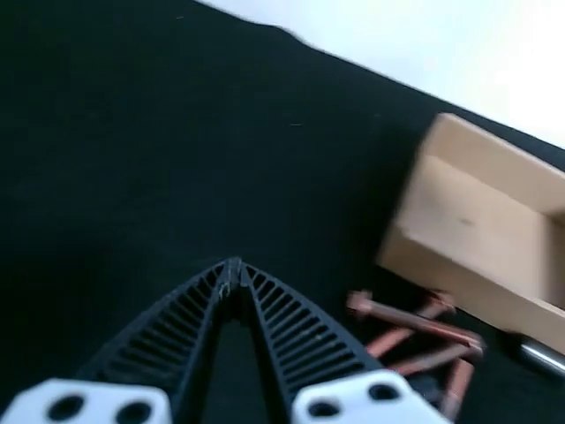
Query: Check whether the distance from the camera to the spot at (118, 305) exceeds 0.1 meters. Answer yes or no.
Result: yes
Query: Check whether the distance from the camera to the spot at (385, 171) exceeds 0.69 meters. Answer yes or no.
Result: no
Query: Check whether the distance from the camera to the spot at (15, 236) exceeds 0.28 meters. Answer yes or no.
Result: no
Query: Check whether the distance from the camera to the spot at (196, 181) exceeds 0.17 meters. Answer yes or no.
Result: yes
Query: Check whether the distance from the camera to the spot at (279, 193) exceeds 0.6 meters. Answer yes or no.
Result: no
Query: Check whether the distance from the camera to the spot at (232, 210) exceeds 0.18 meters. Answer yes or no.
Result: yes
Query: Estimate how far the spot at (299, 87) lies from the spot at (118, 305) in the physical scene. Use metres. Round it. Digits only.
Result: 0.25
